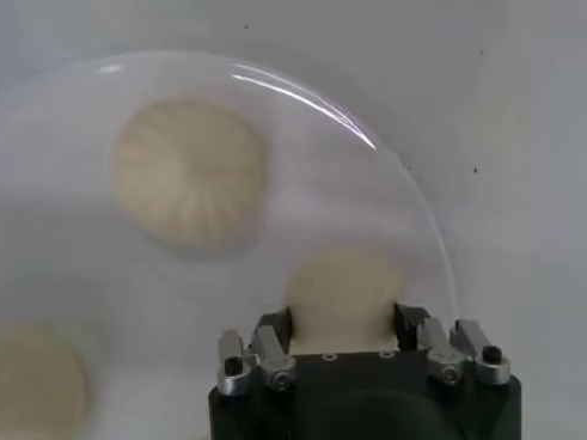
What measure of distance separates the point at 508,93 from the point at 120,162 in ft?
0.904

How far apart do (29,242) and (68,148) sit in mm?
56

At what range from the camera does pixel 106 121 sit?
231mm

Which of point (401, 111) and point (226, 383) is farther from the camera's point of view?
point (401, 111)

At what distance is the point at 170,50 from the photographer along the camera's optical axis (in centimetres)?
25.5

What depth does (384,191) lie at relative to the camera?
0.832ft

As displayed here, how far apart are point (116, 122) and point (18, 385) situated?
151 mm

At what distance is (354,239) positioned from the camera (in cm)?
25.4

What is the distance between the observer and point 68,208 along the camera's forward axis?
232mm

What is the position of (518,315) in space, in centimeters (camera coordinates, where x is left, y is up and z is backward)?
(-16.3, -6.9, -27.1)

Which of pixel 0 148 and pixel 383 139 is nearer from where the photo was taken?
pixel 0 148

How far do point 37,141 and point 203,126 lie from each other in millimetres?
91

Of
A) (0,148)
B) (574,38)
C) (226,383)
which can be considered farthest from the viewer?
(574,38)

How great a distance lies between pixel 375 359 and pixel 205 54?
0.211 meters

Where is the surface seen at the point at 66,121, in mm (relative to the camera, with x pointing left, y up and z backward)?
(126, 55, -230)

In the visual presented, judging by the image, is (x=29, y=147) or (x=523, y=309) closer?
(x=29, y=147)

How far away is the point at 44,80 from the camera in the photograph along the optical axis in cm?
24.0

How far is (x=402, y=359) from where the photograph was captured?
15.5cm

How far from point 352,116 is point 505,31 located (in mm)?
150

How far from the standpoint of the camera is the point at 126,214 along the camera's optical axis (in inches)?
9.26

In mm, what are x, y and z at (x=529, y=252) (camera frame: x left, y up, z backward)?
(-175, -24, -277)

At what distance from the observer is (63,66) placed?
24.4 cm

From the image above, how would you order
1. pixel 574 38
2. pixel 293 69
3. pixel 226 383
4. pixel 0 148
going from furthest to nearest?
pixel 574 38
pixel 293 69
pixel 0 148
pixel 226 383
